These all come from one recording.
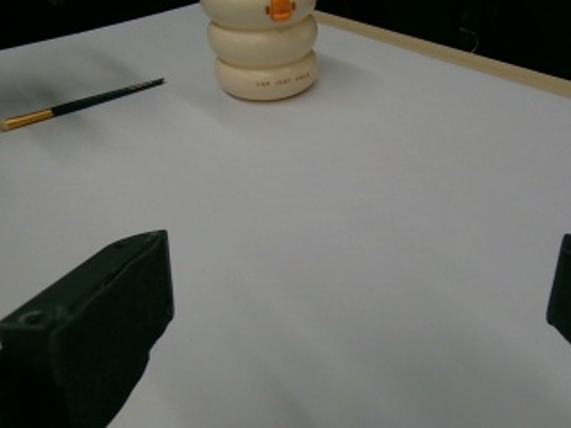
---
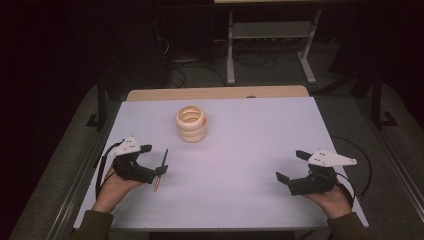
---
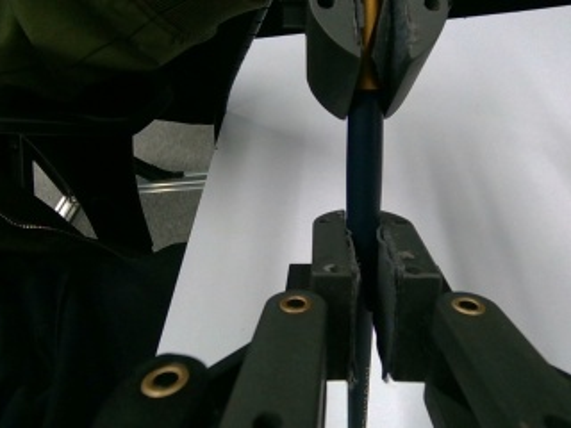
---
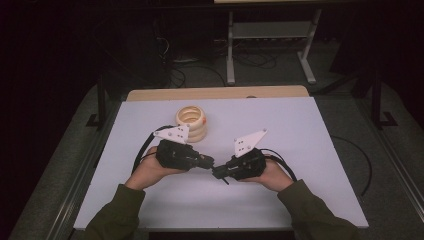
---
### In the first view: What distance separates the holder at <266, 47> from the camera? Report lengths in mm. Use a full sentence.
Seen from the camera, the holder at <266, 47> lies at a depth of 339 millimeters.

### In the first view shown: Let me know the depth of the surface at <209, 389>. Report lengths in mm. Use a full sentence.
The range from the camera to the surface at <209, 389> is 176 millimeters.

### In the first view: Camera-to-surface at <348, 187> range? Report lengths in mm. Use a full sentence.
The photo places the surface at <348, 187> at a depth of 270 millimeters.

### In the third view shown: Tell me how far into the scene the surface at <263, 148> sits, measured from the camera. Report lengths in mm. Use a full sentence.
The distance from the camera to the surface at <263, 148> comes out to 318 millimeters.

